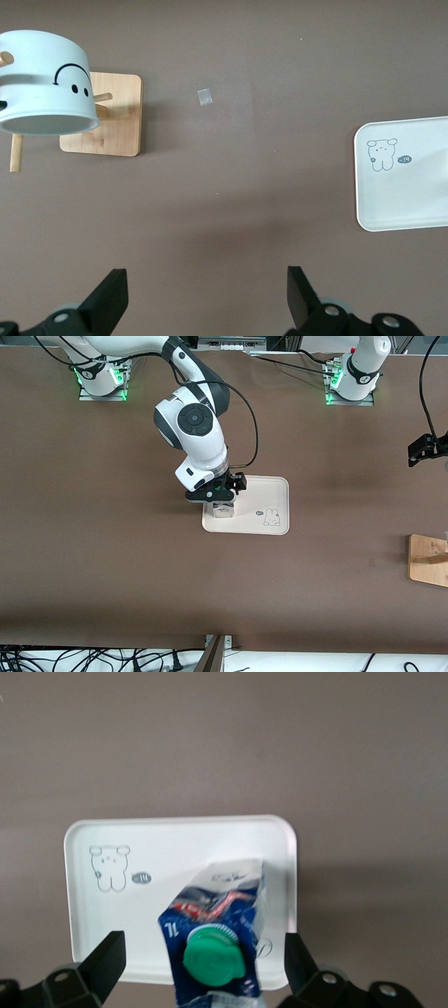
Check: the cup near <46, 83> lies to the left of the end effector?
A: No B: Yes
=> B: Yes
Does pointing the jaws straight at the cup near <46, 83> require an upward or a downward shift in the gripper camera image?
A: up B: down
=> A: up
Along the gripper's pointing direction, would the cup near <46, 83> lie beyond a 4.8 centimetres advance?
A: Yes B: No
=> A: Yes
